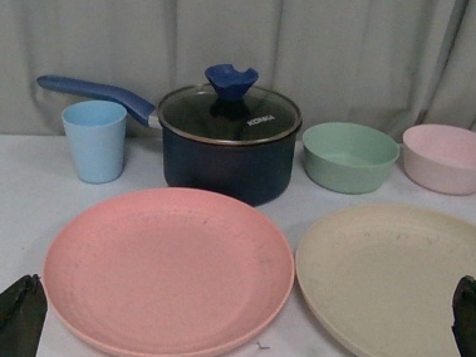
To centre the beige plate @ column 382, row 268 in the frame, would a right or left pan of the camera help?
right
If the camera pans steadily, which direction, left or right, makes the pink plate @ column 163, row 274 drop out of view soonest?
right
